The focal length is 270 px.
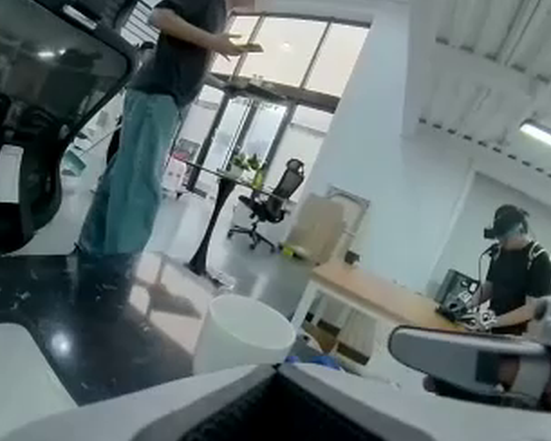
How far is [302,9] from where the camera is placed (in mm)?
4492

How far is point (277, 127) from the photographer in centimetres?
486.3

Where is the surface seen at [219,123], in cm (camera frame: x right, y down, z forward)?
(-111.1, -193.6, 524.1)

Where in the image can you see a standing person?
[161, 121]

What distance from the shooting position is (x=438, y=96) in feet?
9.524

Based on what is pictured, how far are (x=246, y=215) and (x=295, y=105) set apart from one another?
2369mm

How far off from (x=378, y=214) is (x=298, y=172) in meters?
1.451

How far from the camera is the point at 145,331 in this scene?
27.0cm

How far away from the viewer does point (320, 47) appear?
4589 mm

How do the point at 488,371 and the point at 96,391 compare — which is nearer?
the point at 488,371

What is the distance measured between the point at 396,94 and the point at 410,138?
2.375 ft

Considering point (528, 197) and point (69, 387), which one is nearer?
point (69, 387)

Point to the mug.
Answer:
[241,331]

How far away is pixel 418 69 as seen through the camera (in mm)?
2289

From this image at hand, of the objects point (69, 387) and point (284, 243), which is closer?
point (69, 387)

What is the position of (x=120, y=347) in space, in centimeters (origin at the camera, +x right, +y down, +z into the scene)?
(-15.3, 12.3, 22.9)

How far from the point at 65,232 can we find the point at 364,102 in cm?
416.9

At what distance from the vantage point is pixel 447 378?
0.137 meters

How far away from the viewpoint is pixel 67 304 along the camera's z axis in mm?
245
